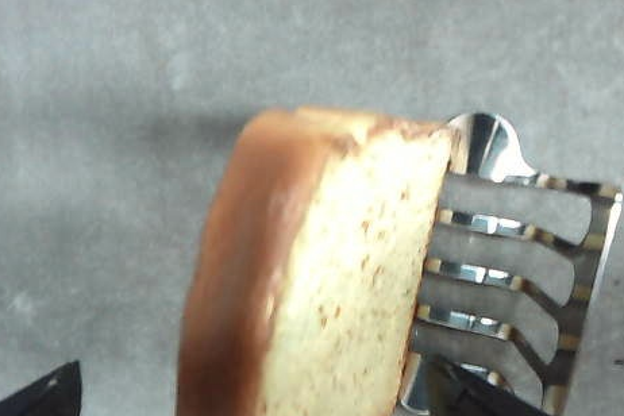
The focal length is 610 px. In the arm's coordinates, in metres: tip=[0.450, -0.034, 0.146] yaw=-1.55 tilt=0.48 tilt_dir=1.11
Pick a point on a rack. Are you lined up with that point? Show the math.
Rack: pixel (515, 274)
Going straight down, the gripper lands at: (254, 378)
Offset right in the picture ≈ 0.047 m
Offset up in the picture ≈ 0.004 m
Picture right, in the arm's axes = (cos(yaw), sin(yaw)) = (cos(-1.55), sin(-1.55)) = (0.021, -1.000)
Picture up, in the arm's axes = (-sin(yaw), cos(yaw)) = (1.000, 0.021)
Move = offset right · picture right + offset up · picture up = 0.047 · (0.021, -1.000) + 0.004 · (1.000, 0.021) = (0.005, -0.047) m
Goal = tip + move = (0.450, -0.034) + (0.005, -0.047) = (0.455, -0.081) m
Length of the move = √(0.005² + (-0.047)²) = 0.047 m
Lined up (within 0.02 m)? 0.047 ≥ 0.02, so no
